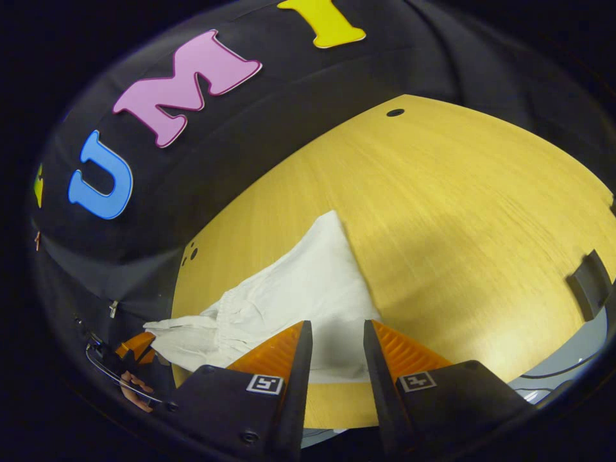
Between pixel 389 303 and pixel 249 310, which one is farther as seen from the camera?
pixel 249 310

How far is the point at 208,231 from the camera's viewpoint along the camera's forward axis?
751 millimetres

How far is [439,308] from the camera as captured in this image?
0.165 meters

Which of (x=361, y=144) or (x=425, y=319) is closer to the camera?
(x=425, y=319)

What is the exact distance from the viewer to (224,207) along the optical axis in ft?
2.453

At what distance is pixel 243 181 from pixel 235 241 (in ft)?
0.841

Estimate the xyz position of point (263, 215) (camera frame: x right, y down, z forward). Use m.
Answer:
(-0.115, -0.046, 0.519)

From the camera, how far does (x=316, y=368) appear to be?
0.608 ft

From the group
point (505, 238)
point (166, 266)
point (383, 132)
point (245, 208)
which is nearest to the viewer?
point (505, 238)

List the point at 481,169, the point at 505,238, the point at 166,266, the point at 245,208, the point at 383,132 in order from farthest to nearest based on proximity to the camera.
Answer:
the point at 166,266 → the point at 245,208 → the point at 383,132 → the point at 481,169 → the point at 505,238

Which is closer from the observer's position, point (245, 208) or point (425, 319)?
point (425, 319)

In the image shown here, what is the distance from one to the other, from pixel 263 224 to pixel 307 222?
14.9cm

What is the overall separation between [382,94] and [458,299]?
0.709 m

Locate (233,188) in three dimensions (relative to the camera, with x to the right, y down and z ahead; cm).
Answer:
(-26.5, -16.6, 67.8)

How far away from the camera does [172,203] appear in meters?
0.627

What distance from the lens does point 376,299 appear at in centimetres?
22.0

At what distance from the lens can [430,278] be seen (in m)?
0.192

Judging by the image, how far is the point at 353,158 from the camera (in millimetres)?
432

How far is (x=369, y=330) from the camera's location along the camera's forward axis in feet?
0.398

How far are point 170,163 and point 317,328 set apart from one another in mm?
652

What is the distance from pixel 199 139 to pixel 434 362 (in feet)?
2.246

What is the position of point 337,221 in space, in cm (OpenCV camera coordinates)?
(4.3, -1.6, 29.3)

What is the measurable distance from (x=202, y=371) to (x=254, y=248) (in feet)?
1.318
